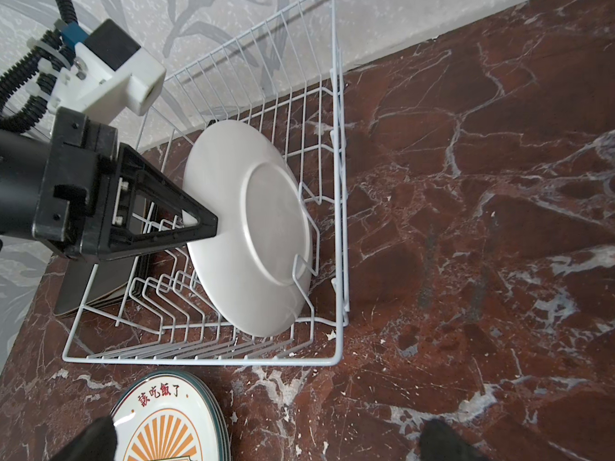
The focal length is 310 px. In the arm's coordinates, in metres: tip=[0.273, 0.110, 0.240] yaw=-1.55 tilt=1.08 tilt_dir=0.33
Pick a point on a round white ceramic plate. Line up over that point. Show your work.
Round white ceramic plate: at (239, 178)
Where the gripper would land: (392, 441)
Error right in the picture ≈ -0.065 m
Error up in the picture ≈ 0.192 m
Picture right, in the arm's axes = (cos(yaw), sin(yaw)) = (cos(-1.55), sin(-1.55)) = (0.021, -1.000)
Picture up, in the arm's axes = (-sin(yaw), cos(yaw)) = (1.000, 0.021)
Move = error right × picture right + error up × picture up = -0.065 × (0.021, -1.000) + 0.192 × (1.000, 0.021) = (0.191, 0.069) m
Target = tip + move = (0.273, 0.110) + (0.191, 0.069) = (0.464, 0.179) m
Distance to move = √(0.191² + 0.069²) = 0.203 m
Lined up before the move (within 0.02 m)? 0.203 ≥ 0.02, so no
